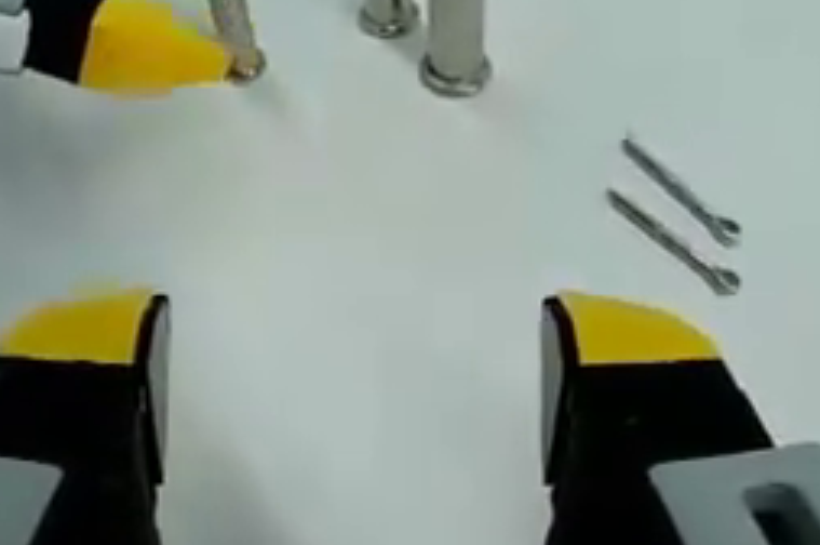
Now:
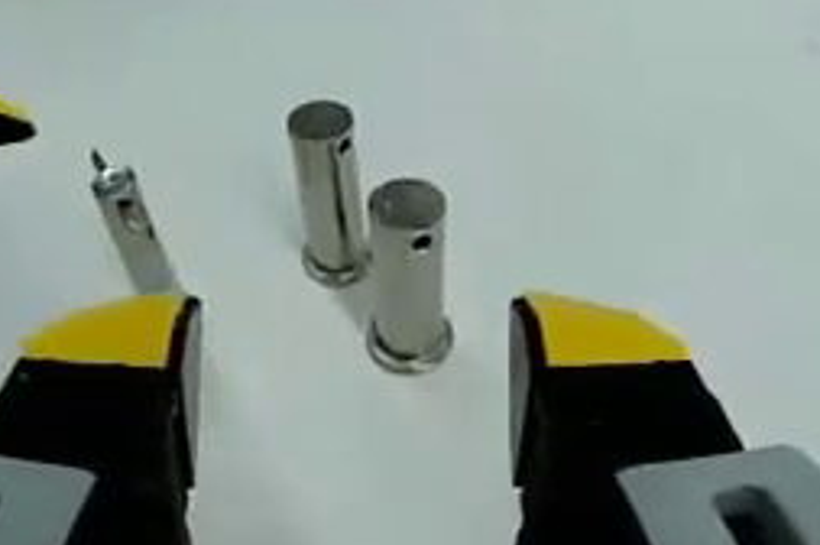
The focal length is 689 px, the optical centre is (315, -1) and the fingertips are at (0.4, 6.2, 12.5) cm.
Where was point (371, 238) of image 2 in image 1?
out of view
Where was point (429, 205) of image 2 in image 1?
out of view
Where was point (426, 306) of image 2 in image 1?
[472, 30]
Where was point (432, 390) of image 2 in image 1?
[478, 113]
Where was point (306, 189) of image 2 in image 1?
out of view
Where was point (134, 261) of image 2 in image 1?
[219, 6]
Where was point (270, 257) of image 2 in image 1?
[328, 24]
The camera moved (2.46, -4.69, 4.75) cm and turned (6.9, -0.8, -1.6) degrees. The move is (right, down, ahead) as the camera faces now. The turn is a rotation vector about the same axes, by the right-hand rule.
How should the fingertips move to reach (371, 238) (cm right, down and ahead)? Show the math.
Same point in image 1: out of view, so can't triangulate
Depth by eye ≈ 16.6 cm
Right of the camera ≈ 1.4 cm
Down from the camera ≈ 6.0 cm
Offset = (right, down, depth) - fingertips = (1.4, 6.0, 16.6) - (0.4, 6.2, 12.5) = (1.0, -0.2, 4.1) cm
Between the fingers? no
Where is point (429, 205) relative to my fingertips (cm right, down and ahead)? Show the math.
Same point in image 1: out of view, so can't triangulate
Depth by eye ≈ 16.2 cm
Right of the camera ≈ 2.8 cm
Down from the camera ≈ 5.0 cm
Offset = (right, down, depth) - fingertips = (2.8, 5.0, 16.2) - (0.4, 6.2, 12.5) = (2.4, -1.2, 3.7) cm
Between the fingers? no
